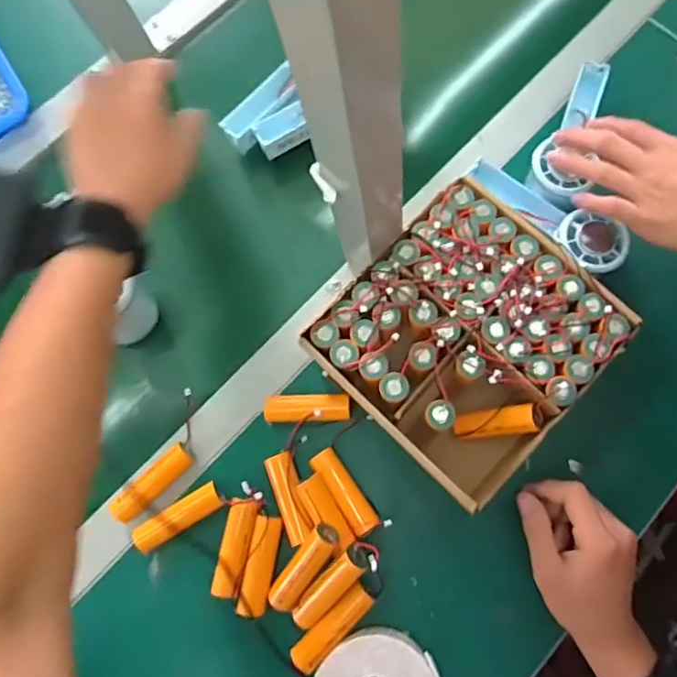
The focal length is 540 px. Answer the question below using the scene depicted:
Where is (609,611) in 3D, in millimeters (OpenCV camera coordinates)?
(195, 194, 377)

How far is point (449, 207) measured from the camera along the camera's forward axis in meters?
0.421

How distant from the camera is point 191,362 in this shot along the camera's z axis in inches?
20.64

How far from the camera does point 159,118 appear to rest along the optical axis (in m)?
0.397

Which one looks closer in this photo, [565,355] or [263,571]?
[565,355]

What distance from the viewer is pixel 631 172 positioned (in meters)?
0.372

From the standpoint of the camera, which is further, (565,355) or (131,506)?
(131,506)

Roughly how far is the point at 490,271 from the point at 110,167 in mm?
278

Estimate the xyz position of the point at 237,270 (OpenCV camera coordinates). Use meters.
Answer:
(-0.098, -0.069, 0.546)

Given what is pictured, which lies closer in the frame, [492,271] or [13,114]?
[492,271]

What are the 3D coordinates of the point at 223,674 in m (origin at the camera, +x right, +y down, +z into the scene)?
(-0.089, 0.266, 0.457)

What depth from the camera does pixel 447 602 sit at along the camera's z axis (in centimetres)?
43.0

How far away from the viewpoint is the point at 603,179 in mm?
386

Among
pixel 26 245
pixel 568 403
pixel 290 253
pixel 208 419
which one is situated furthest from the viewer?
pixel 290 253

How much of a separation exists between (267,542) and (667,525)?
1.024m

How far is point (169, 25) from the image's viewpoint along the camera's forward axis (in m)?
0.582

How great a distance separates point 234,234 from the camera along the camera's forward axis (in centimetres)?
54.1

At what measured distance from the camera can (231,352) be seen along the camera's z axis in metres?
0.545

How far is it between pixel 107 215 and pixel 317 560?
0.279 meters

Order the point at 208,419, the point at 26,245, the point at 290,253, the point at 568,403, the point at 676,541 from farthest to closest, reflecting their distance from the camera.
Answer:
the point at 676,541, the point at 290,253, the point at 208,419, the point at 568,403, the point at 26,245

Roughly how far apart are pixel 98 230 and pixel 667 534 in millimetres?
1228

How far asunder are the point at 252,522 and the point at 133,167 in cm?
27.9

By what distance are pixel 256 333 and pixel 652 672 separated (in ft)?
1.411
